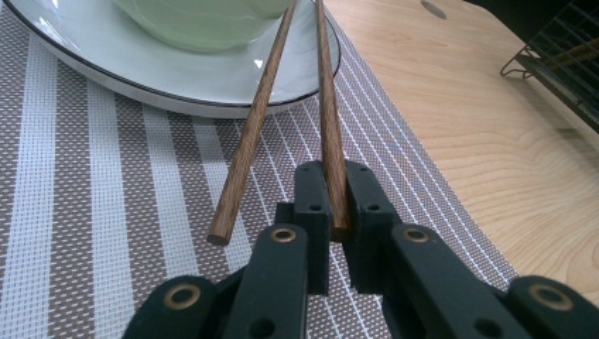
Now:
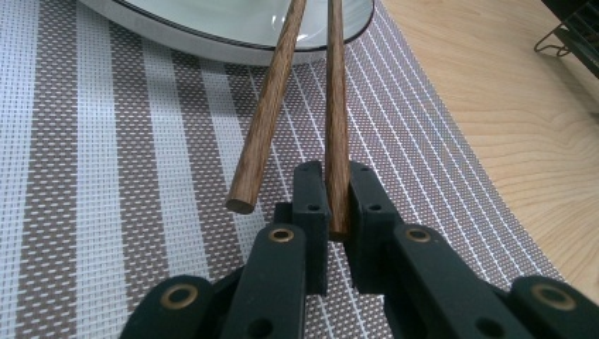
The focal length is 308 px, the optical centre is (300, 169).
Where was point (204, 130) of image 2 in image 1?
[197, 176]
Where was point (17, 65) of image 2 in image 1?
[41, 134]
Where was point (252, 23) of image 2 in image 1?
[235, 78]
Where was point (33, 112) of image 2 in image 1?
[54, 172]
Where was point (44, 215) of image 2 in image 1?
[66, 258]
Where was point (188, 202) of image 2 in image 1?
[185, 239]
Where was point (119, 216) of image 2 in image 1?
[128, 255]
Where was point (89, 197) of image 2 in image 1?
[102, 240]
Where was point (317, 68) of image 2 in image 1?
[294, 113]
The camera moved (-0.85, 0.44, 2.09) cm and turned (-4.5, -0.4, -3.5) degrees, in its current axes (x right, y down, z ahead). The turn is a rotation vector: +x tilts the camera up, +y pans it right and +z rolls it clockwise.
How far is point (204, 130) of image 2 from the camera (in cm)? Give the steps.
Match in image 1: (197, 176)
Lens distortion: small
With the camera's turn undone = (197, 176) rotated by (4.5, 0.4, 3.5) degrees = (200, 146)
Parallax in y = 146 − 130 = 16 px
Pixels from centre = 146 − 169 = -23 px
Depth = (focal length × move down − pixels from centre × move ahead) ÷ parallax = (308 × 0.44 − (-23) × 2.09) ÷ 16 = (135.52 − (-48.07)) ÷ 16 = 183.59 ÷ 16 = 11.5 cm
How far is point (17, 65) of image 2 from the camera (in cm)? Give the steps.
Match in image 1: (41, 134)
Lens distortion: small
With the camera's turn undone = (41, 134) rotated by (4.5, 0.4, 3.5) degrees = (44, 94)
Parallax in y = 94 − 65 = 29 px
Pixels from centre = 94 − 169 = -75 px
Depth = (focal length × move down − pixels from centre × move ahead) ÷ parallax = (308 × 0.44 − (-75) × 2.09) ÷ 29 = (135.52 − (-156.75)) ÷ 29 = 292.27 ÷ 29 = 10.1 cm
